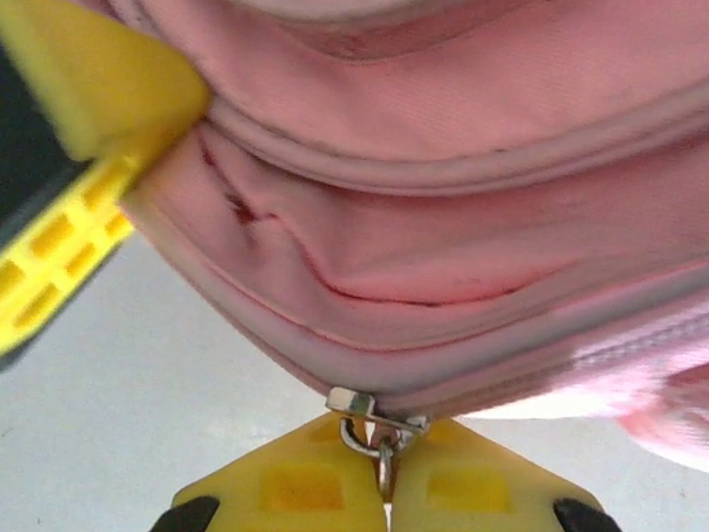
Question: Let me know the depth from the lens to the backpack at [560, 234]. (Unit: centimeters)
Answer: Depth: 7.7 cm.

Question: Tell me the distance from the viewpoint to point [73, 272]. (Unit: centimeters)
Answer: Its depth is about 10.1 cm.

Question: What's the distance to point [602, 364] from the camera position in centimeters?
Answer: Approximately 6.7 cm.

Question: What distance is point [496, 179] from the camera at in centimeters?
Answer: It's about 8.2 cm away.

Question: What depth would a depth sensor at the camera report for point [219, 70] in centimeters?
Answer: 10.3 cm or so.

